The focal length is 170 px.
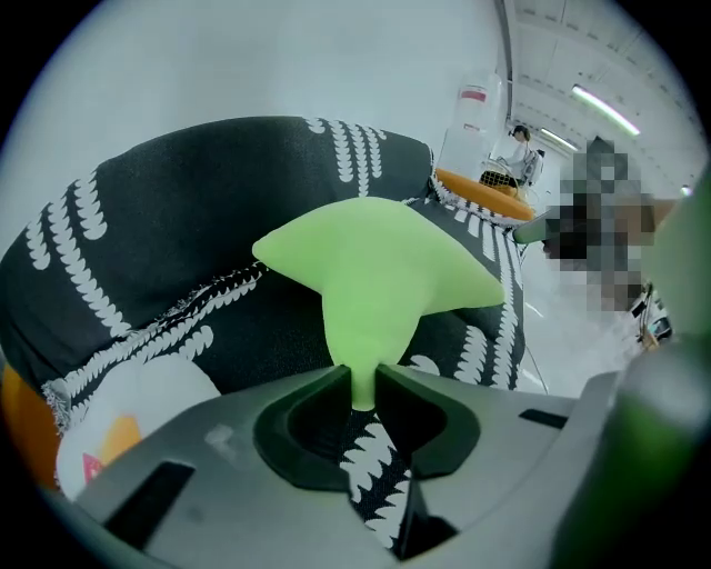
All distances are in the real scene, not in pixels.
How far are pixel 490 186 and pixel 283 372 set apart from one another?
175.3 cm

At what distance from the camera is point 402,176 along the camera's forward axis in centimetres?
58.5

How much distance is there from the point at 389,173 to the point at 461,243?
1.113 ft

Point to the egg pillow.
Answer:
(121, 418)

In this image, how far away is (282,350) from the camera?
0.641 feet

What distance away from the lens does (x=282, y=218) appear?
0.322 m

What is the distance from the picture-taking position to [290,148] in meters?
0.275

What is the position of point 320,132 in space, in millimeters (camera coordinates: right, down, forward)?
(-89, -349, 305)

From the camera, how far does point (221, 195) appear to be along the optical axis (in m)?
0.220

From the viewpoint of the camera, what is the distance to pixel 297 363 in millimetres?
185

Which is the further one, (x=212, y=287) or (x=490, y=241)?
(x=490, y=241)

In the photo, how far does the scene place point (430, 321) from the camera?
26.5 centimetres

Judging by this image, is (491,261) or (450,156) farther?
(450,156)

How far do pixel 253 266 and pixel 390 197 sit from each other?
510 mm

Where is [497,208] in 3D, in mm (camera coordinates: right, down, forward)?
(683, -377, 655)

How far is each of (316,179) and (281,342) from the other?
34.7 cm

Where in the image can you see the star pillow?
(368, 277)

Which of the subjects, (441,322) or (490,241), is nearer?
(441,322)

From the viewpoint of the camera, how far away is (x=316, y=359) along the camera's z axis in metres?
0.192
